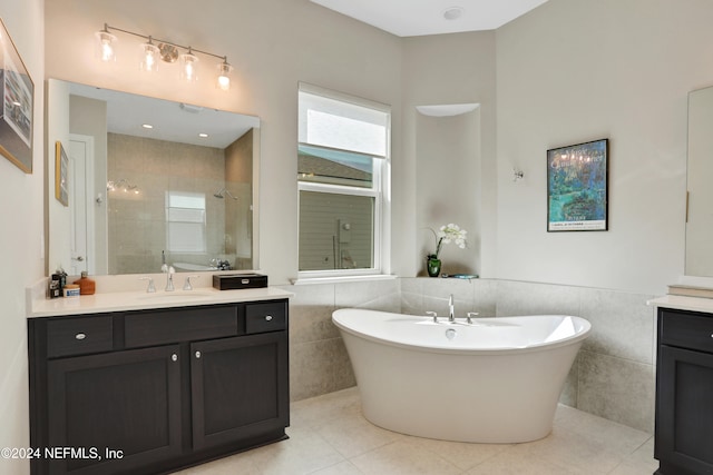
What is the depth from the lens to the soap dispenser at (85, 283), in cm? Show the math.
Edge pixels: (85, 271), (85, 295)
Real size across the line of sight ≈ 13.9 cm
Apparent size = 295 - 271 = 24 px
Focal length ≈ 380 px
Distance = focal length × real size / apparent size = 380 × 13.9 / 24 = 220.1 cm
